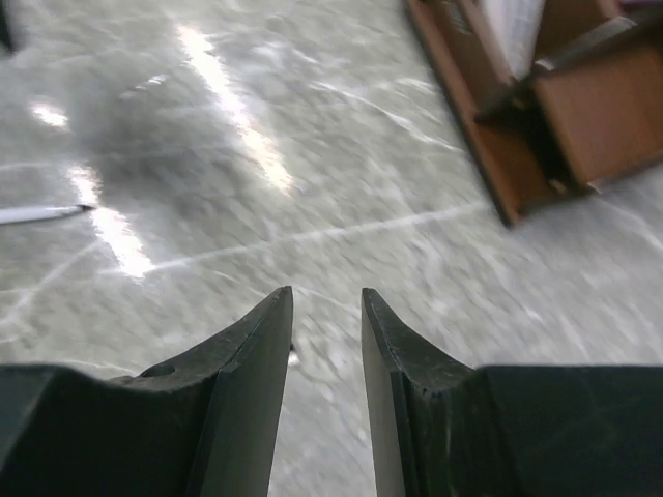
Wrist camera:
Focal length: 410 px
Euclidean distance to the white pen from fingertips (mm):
235
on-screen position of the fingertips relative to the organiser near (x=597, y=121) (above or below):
below
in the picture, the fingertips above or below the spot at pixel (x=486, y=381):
above
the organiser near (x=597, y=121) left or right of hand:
right
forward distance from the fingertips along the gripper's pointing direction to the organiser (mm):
130
